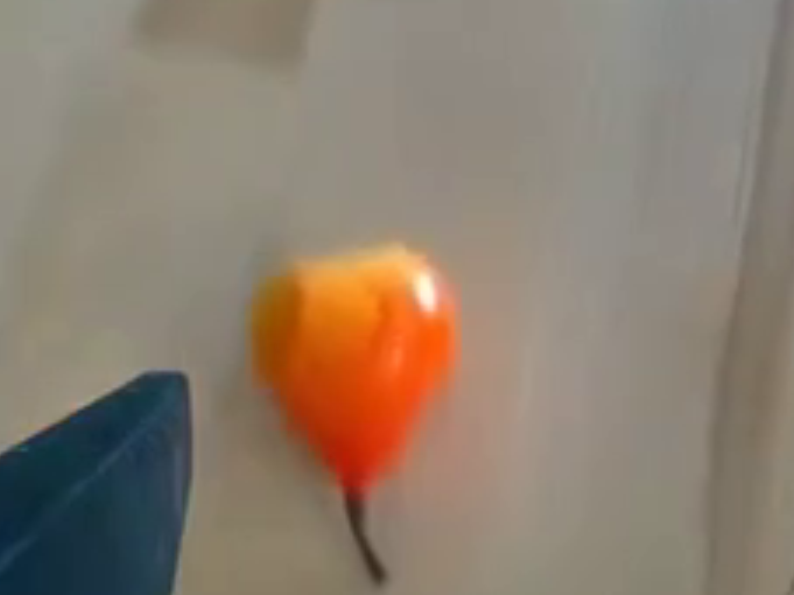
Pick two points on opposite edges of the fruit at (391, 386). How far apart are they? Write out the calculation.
Actual size ≈ 2.8 cm
Opposite edges: (303, 440), (459, 346)
Size in the image = √((459 − 303)² + (440 − 346)²) = 182 px
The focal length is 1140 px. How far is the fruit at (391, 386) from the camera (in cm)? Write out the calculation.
Distance = focal length × actual size / size in the image = 1140 × 2.8 / 182 = 17.5 cm
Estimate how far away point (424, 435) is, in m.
0.19
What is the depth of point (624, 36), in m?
0.21
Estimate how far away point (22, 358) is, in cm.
19.0
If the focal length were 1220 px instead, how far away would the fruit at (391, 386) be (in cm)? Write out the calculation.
Distance = focal length × actual size / size in the image = 1220 × 2.8 / 182 = 18.8 cm
